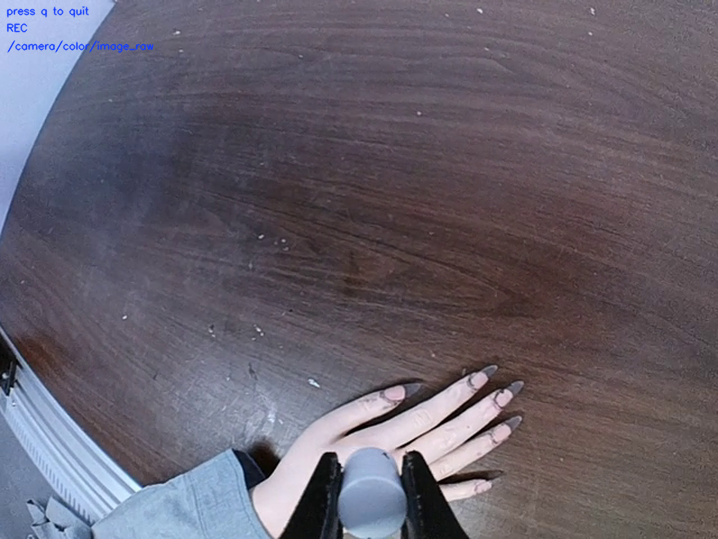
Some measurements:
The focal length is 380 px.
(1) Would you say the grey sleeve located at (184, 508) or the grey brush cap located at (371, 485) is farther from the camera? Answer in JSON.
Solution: {"answer": "grey sleeve"}
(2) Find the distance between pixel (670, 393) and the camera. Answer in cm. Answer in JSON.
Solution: {"answer_cm": 19.1}
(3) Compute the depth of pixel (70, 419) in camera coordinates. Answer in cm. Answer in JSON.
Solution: {"answer_cm": 33.9}
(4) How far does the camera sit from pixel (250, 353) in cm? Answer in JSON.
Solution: {"answer_cm": 28.5}
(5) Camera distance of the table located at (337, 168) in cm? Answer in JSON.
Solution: {"answer_cm": 29.7}
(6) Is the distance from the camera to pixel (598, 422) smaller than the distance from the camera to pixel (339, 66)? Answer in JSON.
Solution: {"answer": true}
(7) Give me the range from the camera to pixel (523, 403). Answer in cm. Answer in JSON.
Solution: {"answer_cm": 22.2}
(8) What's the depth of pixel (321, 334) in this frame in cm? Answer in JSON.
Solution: {"answer_cm": 27.2}
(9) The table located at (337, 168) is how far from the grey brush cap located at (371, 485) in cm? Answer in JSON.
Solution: {"answer_cm": 25.9}
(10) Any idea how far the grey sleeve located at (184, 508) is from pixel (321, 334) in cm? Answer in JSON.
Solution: {"answer_cm": 17.9}
